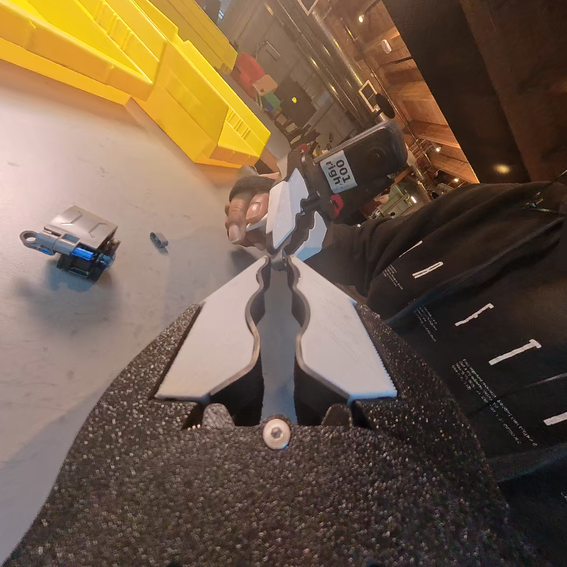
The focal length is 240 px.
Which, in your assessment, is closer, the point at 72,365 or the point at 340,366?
the point at 340,366

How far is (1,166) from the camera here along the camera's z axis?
160 mm

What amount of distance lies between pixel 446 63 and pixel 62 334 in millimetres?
4750

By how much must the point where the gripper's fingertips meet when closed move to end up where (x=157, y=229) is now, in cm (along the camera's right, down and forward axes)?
(-12.2, -3.8, 7.8)

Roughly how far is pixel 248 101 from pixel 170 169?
1.37m

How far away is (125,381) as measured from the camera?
0.219 feet

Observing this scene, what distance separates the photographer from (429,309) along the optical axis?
27.5 centimetres

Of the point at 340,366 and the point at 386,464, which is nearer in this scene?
the point at 386,464

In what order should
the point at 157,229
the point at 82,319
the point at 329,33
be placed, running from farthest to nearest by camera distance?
the point at 329,33 → the point at 157,229 → the point at 82,319

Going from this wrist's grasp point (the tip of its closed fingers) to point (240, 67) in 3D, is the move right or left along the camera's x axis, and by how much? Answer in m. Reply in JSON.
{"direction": "left", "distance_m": 0.493}

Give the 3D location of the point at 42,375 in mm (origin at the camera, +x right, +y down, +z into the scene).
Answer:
(-113, 43, 112)

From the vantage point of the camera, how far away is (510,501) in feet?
0.52

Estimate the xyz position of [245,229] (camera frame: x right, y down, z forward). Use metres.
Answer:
(-0.032, -0.046, 0.202)

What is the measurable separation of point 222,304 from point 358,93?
635.8 cm

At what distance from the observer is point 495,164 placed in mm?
3735

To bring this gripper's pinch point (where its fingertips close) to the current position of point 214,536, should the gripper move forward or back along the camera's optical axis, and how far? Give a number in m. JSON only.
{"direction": "back", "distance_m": 0.114}

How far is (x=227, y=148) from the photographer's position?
39.4 centimetres

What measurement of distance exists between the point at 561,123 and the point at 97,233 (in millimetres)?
5116

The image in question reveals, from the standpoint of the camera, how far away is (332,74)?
4799mm

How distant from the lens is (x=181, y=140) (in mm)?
378

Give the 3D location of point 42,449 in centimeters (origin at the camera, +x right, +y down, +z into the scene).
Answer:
(-10.0, 6.9, 9.8)

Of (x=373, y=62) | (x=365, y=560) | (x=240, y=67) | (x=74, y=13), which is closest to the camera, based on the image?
(x=365, y=560)

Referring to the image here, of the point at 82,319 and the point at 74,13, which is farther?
the point at 74,13

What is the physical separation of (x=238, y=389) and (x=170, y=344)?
1.11 inches

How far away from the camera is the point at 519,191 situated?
288mm

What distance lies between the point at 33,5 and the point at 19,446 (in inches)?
21.60

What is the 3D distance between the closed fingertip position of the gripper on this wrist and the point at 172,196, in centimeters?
20.8
